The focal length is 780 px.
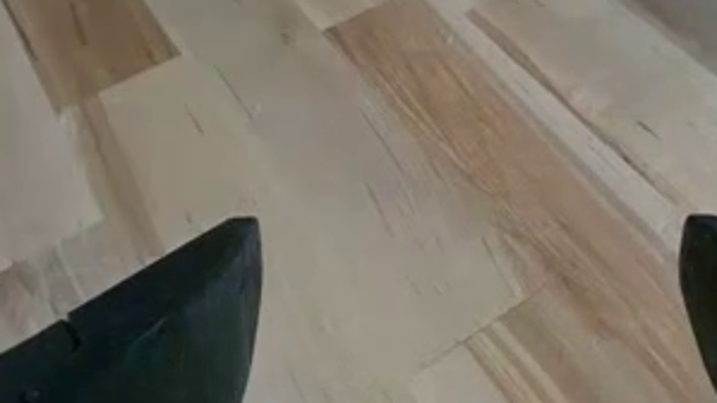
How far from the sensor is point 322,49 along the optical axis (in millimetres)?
258

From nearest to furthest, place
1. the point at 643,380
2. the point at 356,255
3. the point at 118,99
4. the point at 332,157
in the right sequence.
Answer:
the point at 643,380 → the point at 356,255 → the point at 332,157 → the point at 118,99

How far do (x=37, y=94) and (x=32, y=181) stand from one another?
1.44 inches

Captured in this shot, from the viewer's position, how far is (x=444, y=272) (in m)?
0.204

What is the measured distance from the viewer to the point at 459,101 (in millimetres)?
238

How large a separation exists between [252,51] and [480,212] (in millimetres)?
99

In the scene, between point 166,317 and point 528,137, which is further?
point 528,137

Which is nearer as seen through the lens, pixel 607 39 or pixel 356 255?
pixel 356 255

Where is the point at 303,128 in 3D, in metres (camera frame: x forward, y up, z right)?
(0.238, 0.023, -0.016)

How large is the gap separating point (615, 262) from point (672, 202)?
2.6cm

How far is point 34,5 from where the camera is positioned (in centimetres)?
28.6

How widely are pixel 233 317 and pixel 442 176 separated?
13.5 cm

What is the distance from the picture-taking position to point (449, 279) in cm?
20.3

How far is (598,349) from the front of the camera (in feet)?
0.615

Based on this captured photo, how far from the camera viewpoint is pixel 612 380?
18.2 cm

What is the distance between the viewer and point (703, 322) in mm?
98

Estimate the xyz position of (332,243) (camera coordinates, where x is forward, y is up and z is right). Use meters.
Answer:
(0.213, -0.011, -0.007)

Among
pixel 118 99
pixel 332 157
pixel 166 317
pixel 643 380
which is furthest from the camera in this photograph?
pixel 118 99

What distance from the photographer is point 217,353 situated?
90 millimetres

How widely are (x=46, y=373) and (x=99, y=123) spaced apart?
194 mm

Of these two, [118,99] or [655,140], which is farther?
[118,99]

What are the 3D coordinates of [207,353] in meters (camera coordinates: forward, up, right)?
(0.087, -0.016, -0.016)

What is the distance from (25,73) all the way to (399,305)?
0.156m
